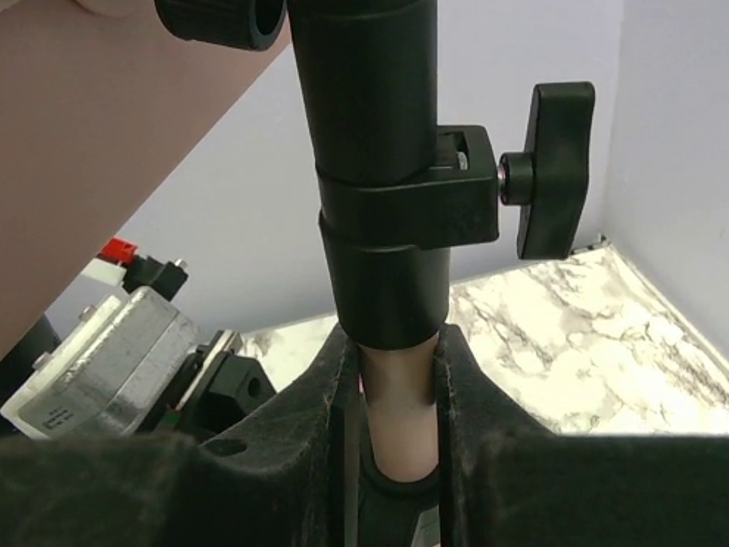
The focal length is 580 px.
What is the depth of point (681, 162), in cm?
63.7
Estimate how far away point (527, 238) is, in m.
0.118
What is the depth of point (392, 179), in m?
0.104
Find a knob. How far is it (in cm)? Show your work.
Pixel: (542, 179)
Edge pixels: (537, 258), (550, 84)
Apparent size = √((550 - 537)² + (258 - 84)²) = 174 px
True size ≈ 3.5 cm
Depth = focal length × true size / apparent size = 580 × 3.5 / 174 = 11.7 cm
